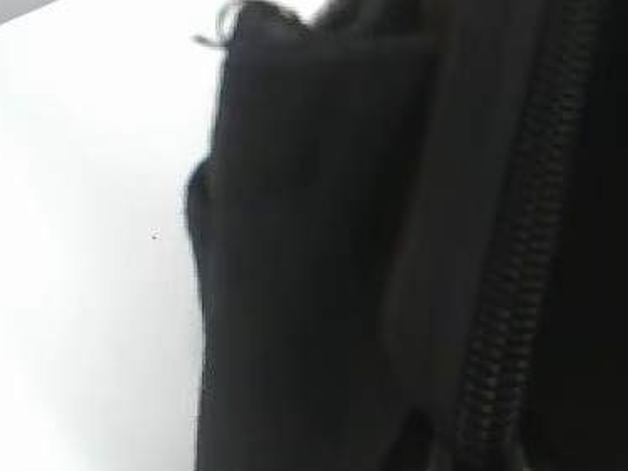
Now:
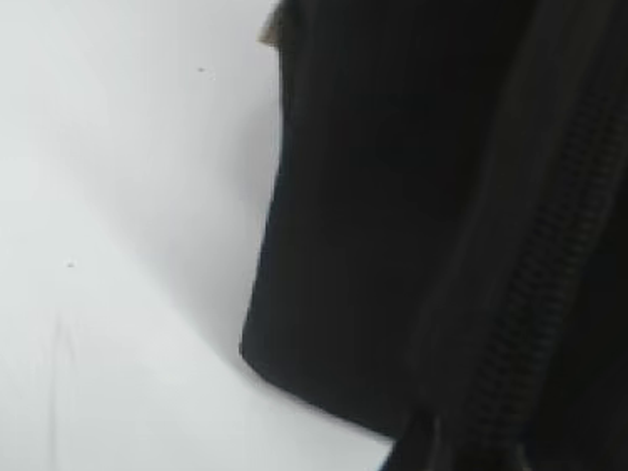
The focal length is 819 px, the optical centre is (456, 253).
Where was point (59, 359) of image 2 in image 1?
out of view
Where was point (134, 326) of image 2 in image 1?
out of view
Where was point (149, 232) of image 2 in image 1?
[91, 435]
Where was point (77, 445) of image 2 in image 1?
out of view
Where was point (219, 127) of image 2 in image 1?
[177, 302]
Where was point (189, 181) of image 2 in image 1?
[141, 367]
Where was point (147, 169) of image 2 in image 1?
[93, 357]
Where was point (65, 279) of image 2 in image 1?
out of view
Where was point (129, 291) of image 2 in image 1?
out of view
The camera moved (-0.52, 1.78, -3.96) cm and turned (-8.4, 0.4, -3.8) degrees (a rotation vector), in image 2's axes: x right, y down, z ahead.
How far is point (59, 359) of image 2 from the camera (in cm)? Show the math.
In image 1: out of view, so can't triangulate
Depth: about 27.2 cm
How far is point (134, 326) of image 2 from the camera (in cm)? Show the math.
In image 1: out of view, so can't triangulate
Depth: about 28.0 cm
